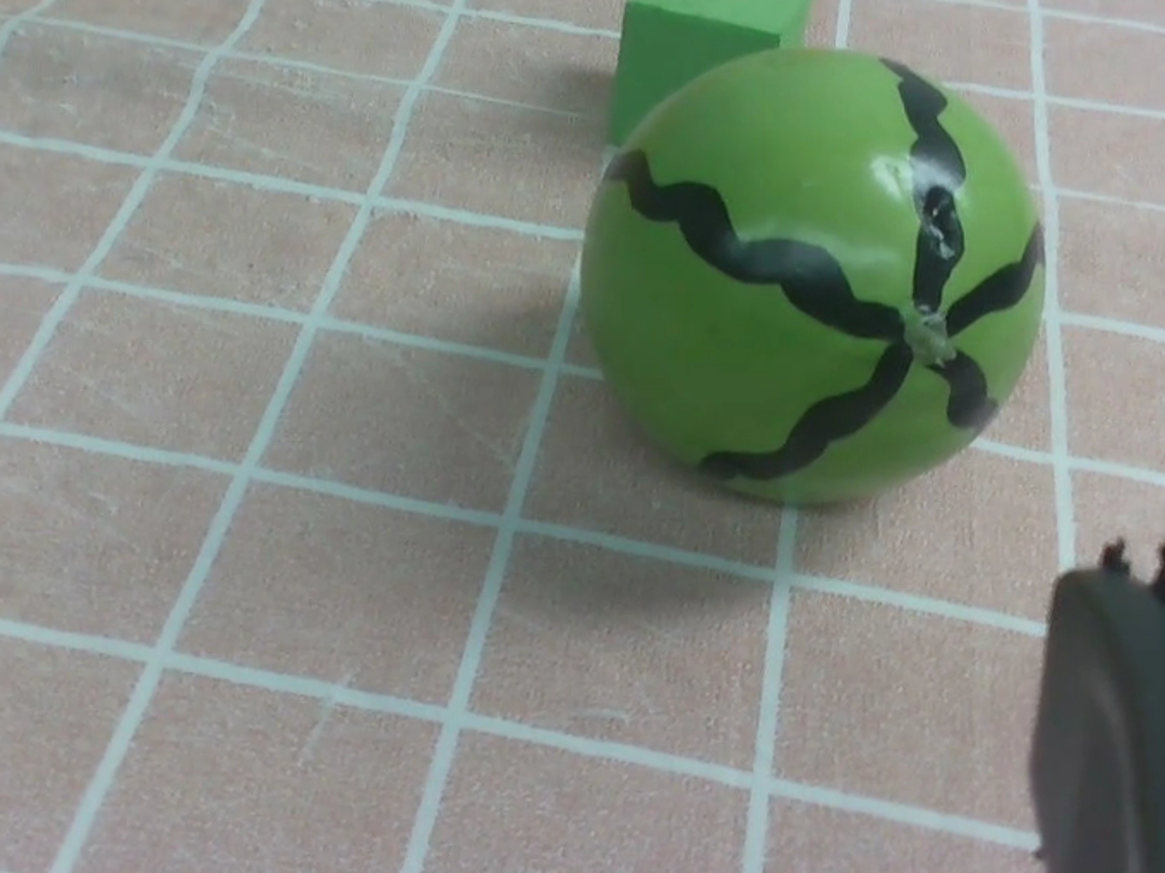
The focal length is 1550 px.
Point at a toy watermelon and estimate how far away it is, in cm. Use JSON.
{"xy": [814, 247], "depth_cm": 23.1}
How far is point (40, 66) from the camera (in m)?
0.374
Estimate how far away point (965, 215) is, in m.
0.233
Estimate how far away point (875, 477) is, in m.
0.253
